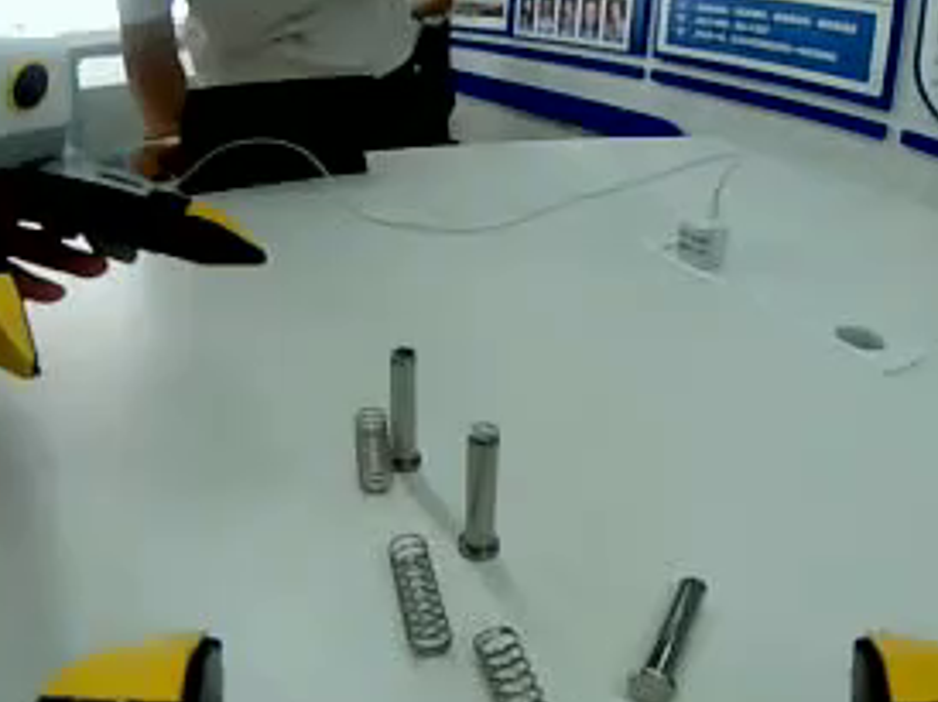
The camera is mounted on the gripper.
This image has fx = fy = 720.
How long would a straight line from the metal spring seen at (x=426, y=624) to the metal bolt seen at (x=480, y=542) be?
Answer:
Straight line: 0.046 m.
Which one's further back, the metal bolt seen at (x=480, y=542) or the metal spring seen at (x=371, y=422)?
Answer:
That's the metal spring.
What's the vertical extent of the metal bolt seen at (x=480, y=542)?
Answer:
It stands 0.056 m high.
